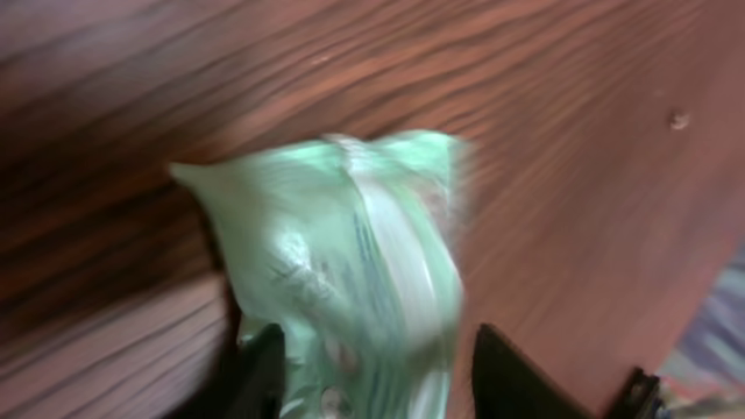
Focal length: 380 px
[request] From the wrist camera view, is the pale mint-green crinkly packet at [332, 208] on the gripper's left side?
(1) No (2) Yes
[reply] 2
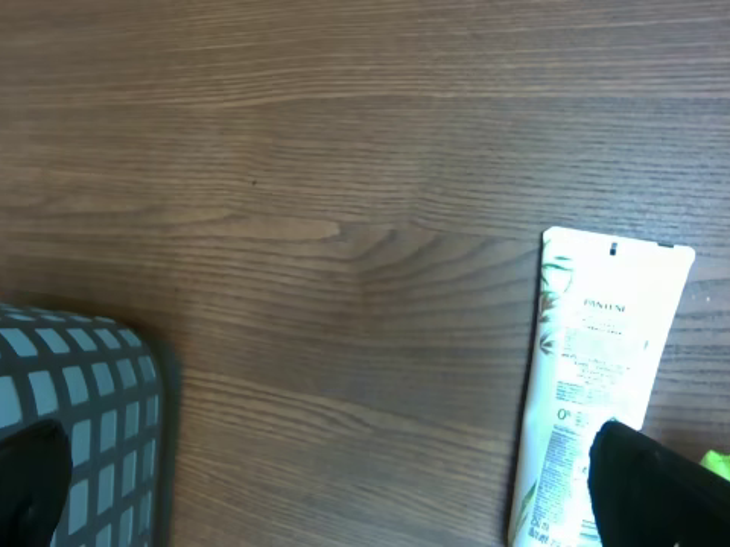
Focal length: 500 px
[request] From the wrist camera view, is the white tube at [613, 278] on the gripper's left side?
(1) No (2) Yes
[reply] 1
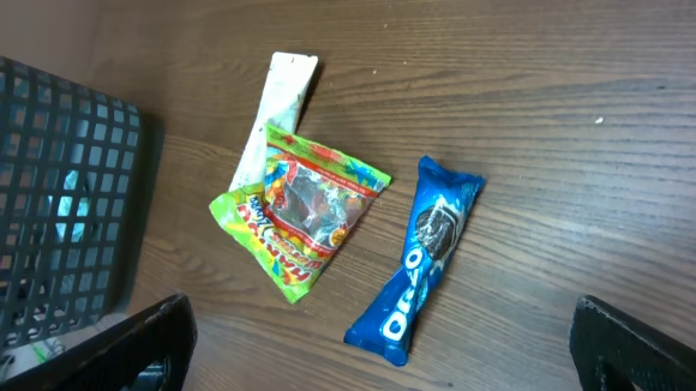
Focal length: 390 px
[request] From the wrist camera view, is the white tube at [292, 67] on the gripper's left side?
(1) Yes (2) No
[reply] 1
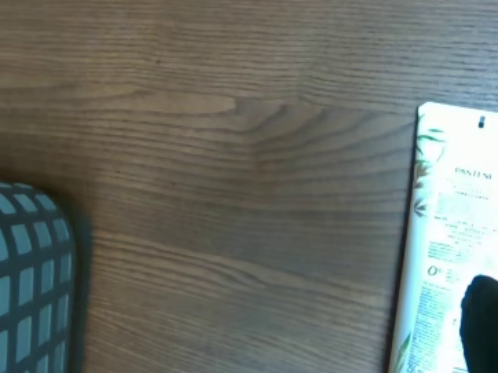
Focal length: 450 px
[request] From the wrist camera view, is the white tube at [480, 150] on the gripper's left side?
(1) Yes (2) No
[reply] 2
